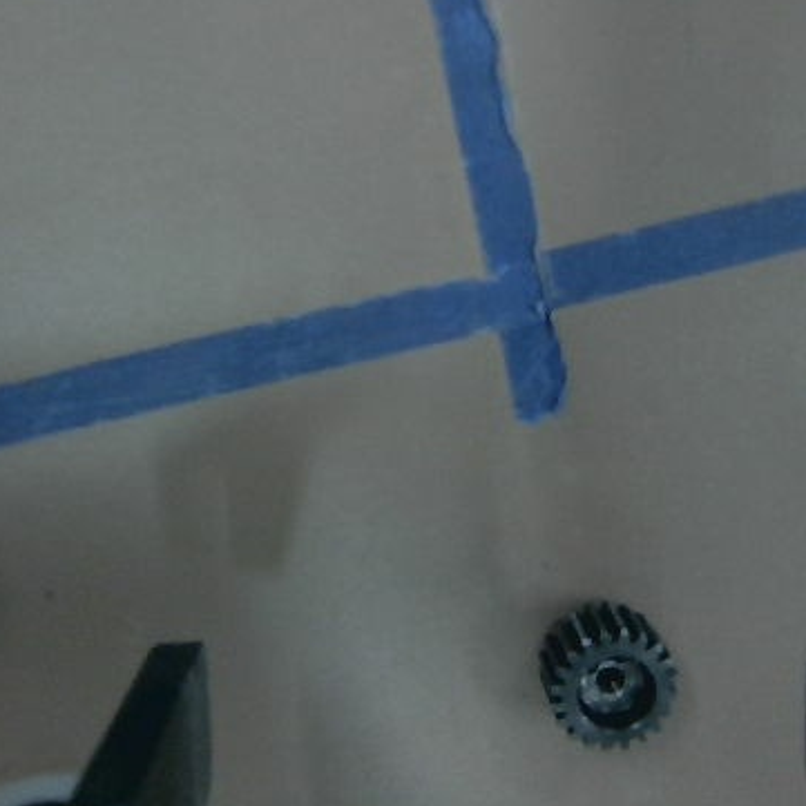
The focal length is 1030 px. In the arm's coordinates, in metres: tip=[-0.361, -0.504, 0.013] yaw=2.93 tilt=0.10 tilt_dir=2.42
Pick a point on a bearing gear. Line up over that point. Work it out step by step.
Bearing gear: at (612, 673)
Spot straight below the gripper: (484, 611)
Offset right in the picture ~ 0.022 m
Offset up in the picture ~ -0.010 m
Picture right, in the arm's axes = (cos(yaw), sin(yaw)) = (cos(2.93), sin(2.93)) = (-0.978, 0.210)
Picture up, in the arm's axes = (-sin(yaw), cos(yaw)) = (-0.210, -0.978)
Move = offset right * picture right + offset up * picture up = 0.022 * (-0.978, 0.210) + (-0.010) * (-0.210, -0.978) = (-0.019, 0.014) m
Target = tip + move = (-0.361, -0.504) + (-0.019, 0.014) = (-0.380, -0.490) m
Length of the move = sqrt((-0.019)**2 + 0.014**2) = 0.024 m
Already lined up (within 0.02 m)? 0.024 >= 0.02, so no
